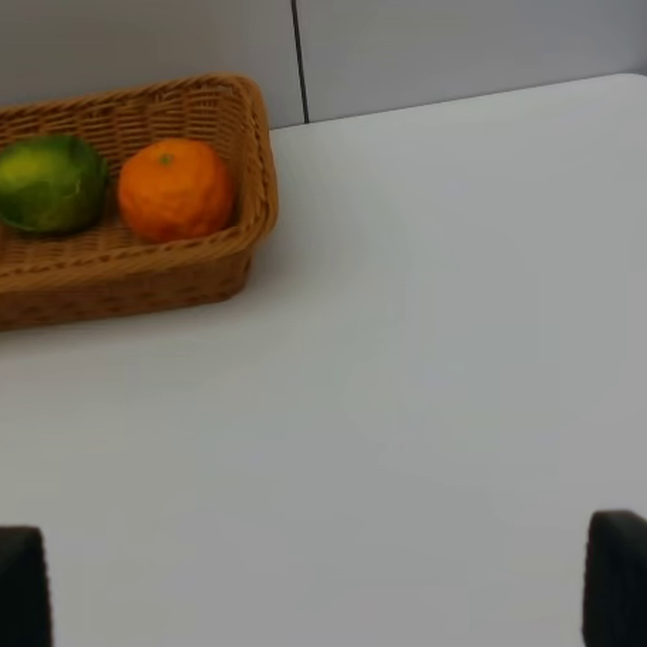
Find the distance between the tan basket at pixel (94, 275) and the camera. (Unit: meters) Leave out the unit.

0.489

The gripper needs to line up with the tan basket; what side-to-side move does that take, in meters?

0.113 to the left

